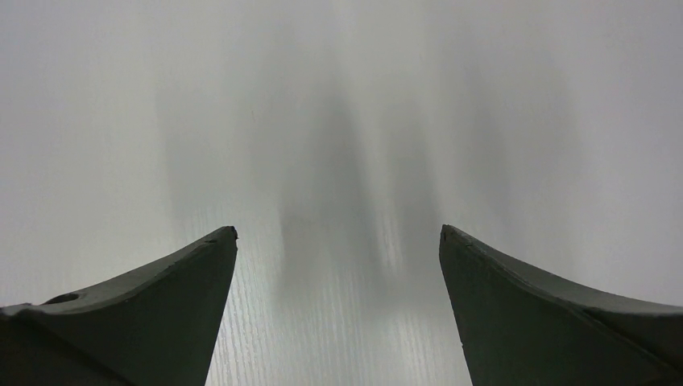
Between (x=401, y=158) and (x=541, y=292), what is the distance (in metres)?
0.127

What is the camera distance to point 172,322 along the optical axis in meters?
0.093

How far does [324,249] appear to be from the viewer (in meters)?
0.193

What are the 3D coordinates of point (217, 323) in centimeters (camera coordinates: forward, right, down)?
(12.5, -4.4, 4.7)

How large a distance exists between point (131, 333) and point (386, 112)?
163 millimetres

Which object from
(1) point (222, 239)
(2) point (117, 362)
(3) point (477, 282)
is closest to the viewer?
(2) point (117, 362)

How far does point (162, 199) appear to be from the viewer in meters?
0.197

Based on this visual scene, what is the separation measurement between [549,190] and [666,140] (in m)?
0.073

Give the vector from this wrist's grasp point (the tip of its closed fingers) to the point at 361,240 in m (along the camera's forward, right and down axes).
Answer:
(0.044, 0.013, 0.009)

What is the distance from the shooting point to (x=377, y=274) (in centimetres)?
19.2

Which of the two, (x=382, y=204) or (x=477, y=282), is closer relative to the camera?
(x=477, y=282)

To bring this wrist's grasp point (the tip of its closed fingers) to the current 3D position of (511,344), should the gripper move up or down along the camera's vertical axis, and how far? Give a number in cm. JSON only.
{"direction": "down", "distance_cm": 2.1}

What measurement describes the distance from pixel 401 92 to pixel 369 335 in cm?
13.8

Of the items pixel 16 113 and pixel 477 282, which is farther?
pixel 16 113

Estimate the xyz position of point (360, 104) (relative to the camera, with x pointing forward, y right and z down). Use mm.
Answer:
(199, 12, -51)

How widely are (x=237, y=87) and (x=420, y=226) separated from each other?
5.18 inches

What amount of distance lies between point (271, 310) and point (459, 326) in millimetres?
105

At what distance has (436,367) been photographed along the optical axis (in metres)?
0.187

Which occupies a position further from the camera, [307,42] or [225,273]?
[307,42]

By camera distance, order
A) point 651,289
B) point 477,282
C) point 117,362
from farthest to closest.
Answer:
1. point 651,289
2. point 477,282
3. point 117,362

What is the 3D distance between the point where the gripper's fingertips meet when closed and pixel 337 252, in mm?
46

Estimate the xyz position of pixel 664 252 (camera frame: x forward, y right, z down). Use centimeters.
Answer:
(19.0, 17.9, 3.2)

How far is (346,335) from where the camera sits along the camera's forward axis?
18.9 cm

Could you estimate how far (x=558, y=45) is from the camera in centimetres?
20.1

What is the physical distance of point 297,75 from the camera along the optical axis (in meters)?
0.201

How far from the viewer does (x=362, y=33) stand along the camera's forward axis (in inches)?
7.99

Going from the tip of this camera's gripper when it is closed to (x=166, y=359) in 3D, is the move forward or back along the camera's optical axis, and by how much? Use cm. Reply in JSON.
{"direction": "back", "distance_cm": 5.9}
